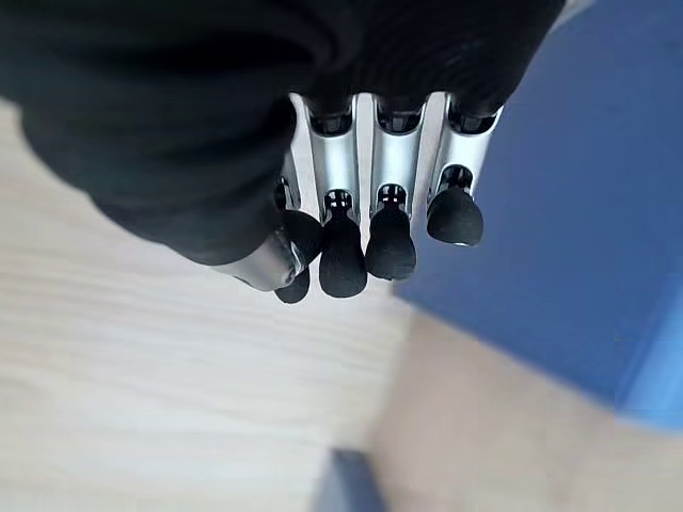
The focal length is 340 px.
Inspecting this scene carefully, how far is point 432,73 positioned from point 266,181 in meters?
0.045

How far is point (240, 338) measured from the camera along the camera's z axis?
276 millimetres

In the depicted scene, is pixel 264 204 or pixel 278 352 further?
pixel 278 352

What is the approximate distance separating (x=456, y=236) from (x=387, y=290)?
0.198 meters

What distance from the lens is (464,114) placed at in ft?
0.332

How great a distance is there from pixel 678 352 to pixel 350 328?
210 millimetres

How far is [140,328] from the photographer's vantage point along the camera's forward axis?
0.822 ft

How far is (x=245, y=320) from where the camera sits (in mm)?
273

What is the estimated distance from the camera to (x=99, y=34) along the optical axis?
1.63 inches

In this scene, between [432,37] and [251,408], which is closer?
[432,37]

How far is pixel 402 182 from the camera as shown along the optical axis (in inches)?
5.03

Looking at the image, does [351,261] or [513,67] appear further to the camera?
[351,261]

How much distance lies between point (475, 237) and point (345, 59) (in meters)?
0.072

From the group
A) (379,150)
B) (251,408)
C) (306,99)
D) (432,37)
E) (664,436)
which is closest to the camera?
(432,37)

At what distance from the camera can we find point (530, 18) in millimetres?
66

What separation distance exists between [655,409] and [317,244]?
0.152m

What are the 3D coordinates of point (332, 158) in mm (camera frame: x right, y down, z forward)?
(2, -42, 126)

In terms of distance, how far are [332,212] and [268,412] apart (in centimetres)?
23.7

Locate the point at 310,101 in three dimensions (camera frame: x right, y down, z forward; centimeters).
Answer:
(-0.5, -4.7, 9.4)

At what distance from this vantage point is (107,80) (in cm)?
4.2

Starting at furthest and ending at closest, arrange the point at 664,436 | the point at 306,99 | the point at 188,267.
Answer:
the point at 188,267 → the point at 664,436 → the point at 306,99

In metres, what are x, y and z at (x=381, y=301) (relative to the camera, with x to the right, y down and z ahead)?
(0.050, 0.027, 0.307)

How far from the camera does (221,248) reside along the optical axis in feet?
0.228
